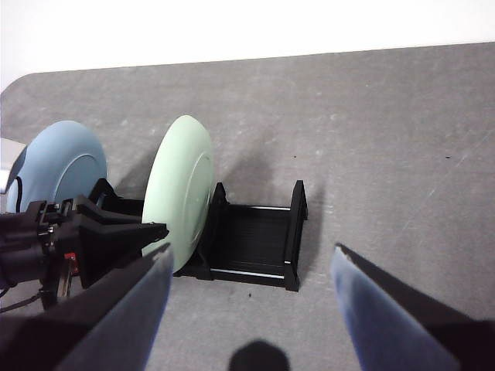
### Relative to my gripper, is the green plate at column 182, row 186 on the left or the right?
left

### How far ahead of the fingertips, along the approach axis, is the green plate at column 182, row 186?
22.0 centimetres

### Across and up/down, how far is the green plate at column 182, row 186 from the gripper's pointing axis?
left 7.3 centimetres and down 6.0 centimetres

